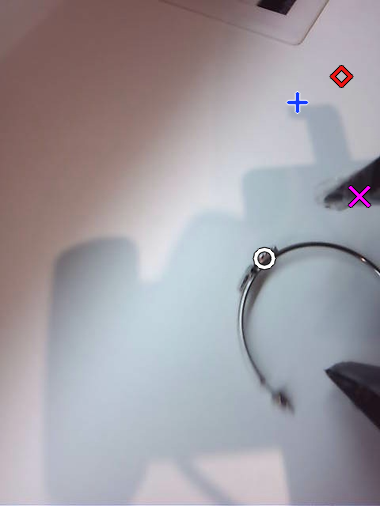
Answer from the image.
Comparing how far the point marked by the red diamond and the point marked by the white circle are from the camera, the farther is the point marked by the red diamond.
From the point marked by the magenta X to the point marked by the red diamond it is 10.6 cm.
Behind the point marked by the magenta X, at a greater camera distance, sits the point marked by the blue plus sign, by 7.4 cm.
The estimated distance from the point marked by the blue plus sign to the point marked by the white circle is 7.4 cm.
